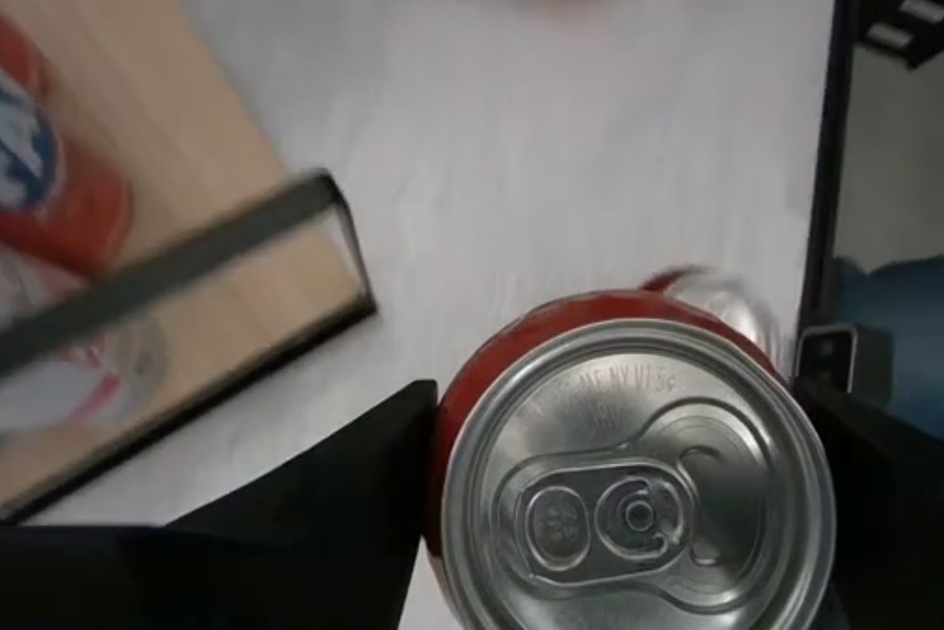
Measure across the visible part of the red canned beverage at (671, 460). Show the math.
Physical size ≈ 5.2 cm
Edge pixels: (434, 460), (823, 460)
Size in the image = 823 - 434 = 389 px
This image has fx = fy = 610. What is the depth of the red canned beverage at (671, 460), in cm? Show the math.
Depth = focal length × physical size / size in the image = 610 × 5.2 / 389 = 8.2 cm
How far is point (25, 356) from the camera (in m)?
0.125
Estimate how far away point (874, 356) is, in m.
0.312
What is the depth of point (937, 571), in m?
0.063
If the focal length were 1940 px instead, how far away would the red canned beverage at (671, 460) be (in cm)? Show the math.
Depth = focal length × physical size / size in the image = 1940 × 5.2 / 389 = 25.9 cm
